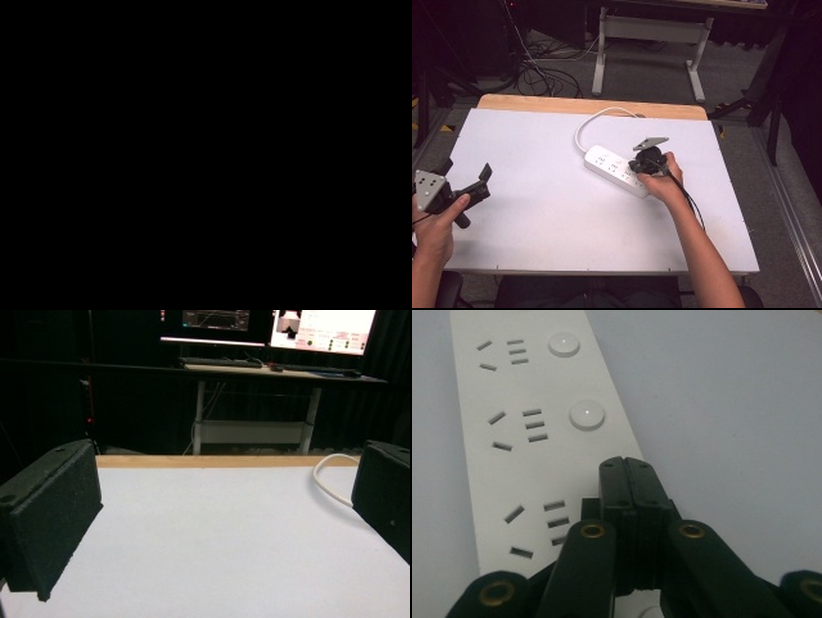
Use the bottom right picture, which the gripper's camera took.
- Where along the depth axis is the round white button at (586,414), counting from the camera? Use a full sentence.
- The z-distance from the camera to the round white button at (586,414) is 12.5 cm.
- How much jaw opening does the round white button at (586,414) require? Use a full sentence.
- The round white button at (586,414) is roughly 1.5 cm across.
